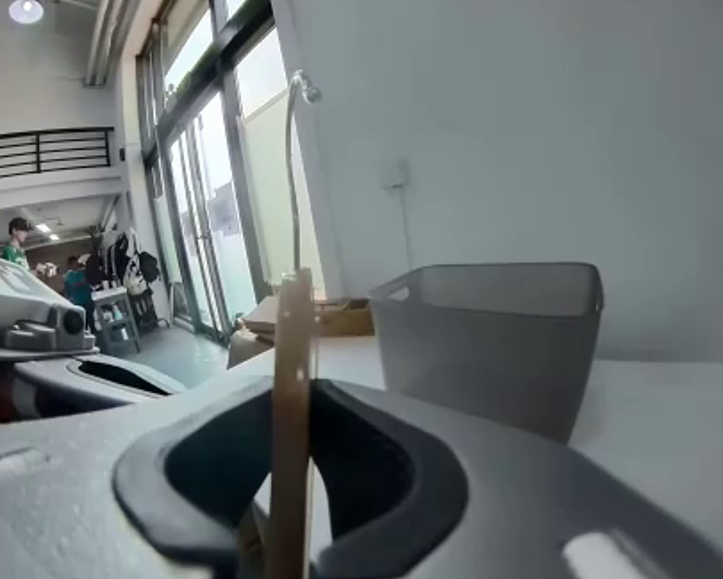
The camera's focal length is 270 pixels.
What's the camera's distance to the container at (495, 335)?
35.5cm
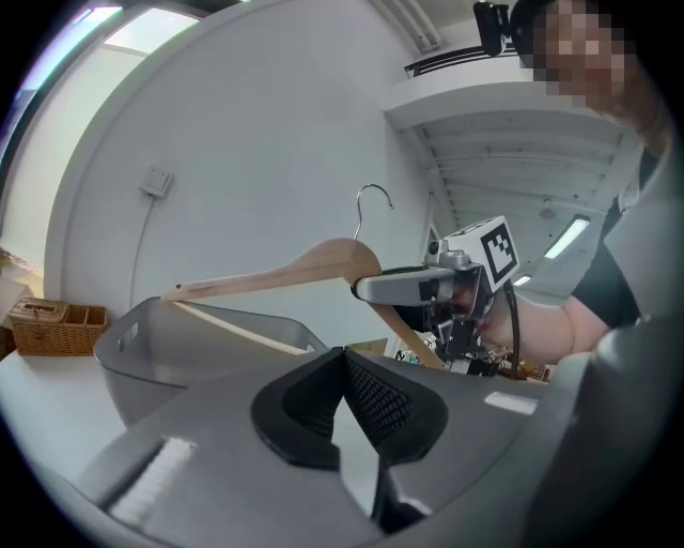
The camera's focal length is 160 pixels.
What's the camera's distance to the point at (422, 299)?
14.4cm
